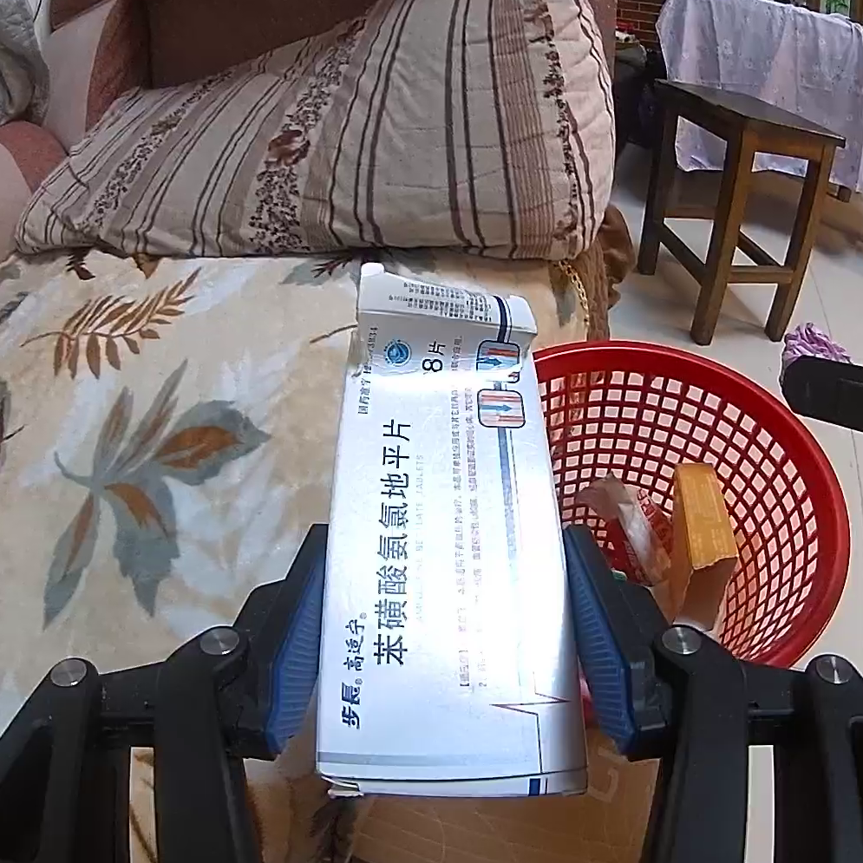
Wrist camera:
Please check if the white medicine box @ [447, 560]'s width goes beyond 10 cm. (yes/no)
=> no
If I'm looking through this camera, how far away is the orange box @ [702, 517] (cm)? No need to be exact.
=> 26 cm
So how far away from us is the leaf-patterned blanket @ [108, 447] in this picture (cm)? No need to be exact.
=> 28 cm
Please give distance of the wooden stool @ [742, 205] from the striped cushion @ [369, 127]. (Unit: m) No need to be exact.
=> 0.74 m
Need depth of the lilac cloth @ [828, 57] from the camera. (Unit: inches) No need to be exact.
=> 39 in
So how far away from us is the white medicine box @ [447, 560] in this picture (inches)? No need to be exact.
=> 4 in
